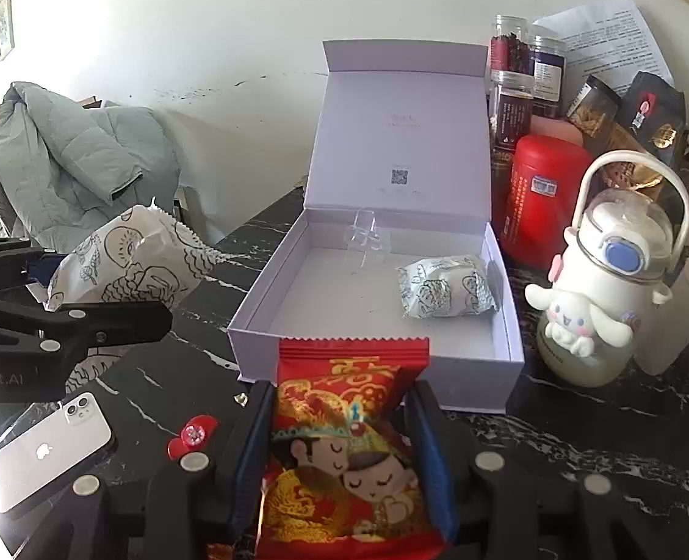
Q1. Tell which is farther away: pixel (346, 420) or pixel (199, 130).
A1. Pixel (199, 130).

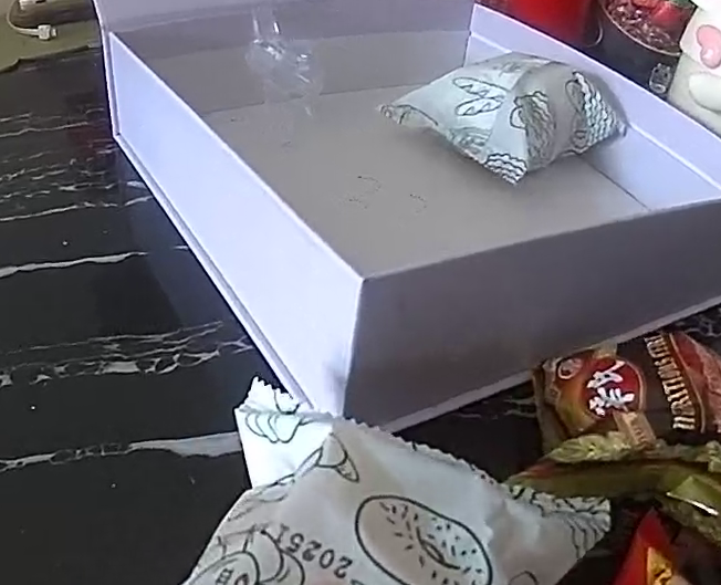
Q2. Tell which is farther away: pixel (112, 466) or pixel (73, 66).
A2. Pixel (73, 66).

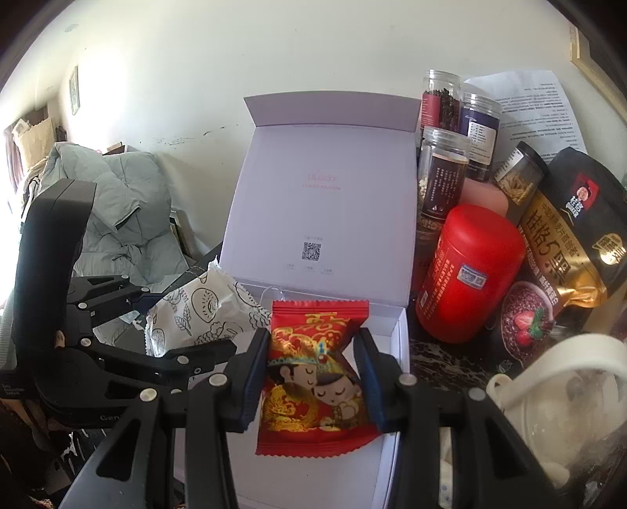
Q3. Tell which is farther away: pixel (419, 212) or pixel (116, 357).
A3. Pixel (419, 212).

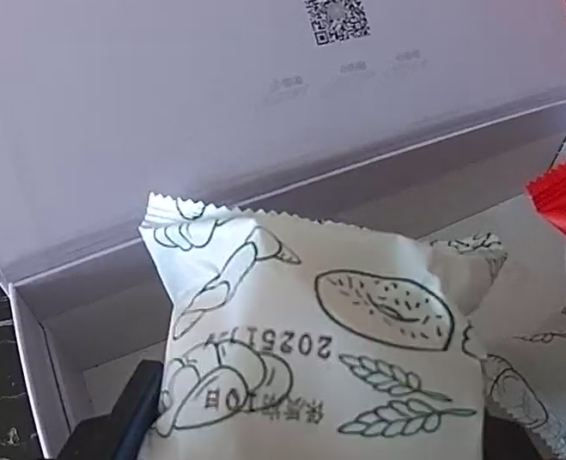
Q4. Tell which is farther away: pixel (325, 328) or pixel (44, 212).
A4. Pixel (44, 212).

